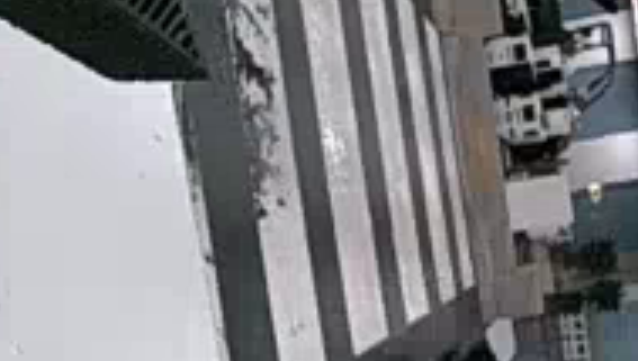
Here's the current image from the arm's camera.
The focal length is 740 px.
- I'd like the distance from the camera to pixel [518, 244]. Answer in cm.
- about 938.8 centimeters
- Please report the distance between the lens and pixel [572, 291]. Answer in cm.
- about 1433.1 centimeters
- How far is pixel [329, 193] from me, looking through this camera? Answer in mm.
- about 3254 millimeters
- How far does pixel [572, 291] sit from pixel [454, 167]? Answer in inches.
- about 371.4 inches
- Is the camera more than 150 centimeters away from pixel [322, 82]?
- yes
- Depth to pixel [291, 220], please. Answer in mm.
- about 2806 millimeters
